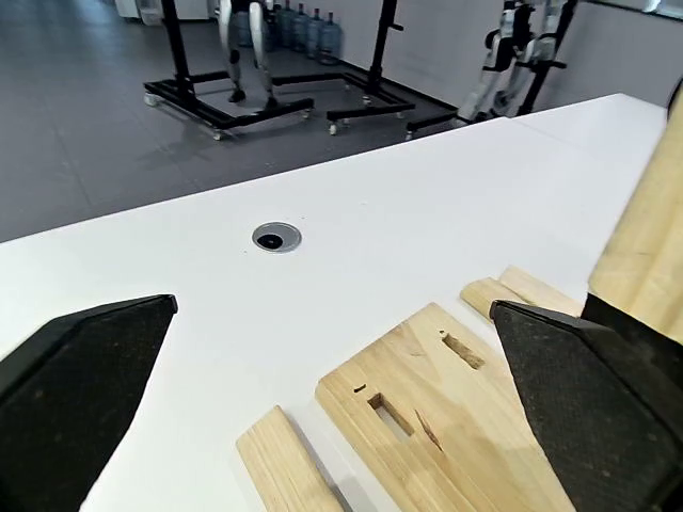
Operator: Of the surface at (497, 304) and the surface at (505, 414), is the latter farther from the camera?
Robot: Yes.
Operator: So how far away from us is the surface at (308, 203) in this picture, in centimetres? Number only.
Robot: 44.8
Operator: Is it the surface at (190, 254) or the surface at (400, 369) that's farther from the camera?
Robot: surface at (190, 254)
Operator: How far does the camera sit from the surface at (543, 31), in centimetres? Number only.
Robot: 167.3
Operator: What's the depth to the surface at (320, 257), in centimetres? Number only.
Robot: 37.4
